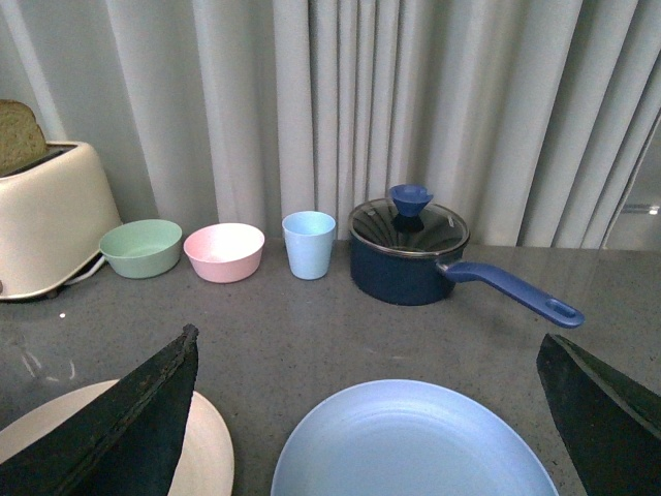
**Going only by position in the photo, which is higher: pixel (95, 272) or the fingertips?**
pixel (95, 272)

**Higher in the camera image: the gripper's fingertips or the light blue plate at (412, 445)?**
the gripper's fingertips

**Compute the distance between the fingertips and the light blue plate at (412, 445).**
0.317 m

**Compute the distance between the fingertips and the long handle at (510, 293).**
0.393 m

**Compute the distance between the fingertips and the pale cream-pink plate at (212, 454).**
0.297 m

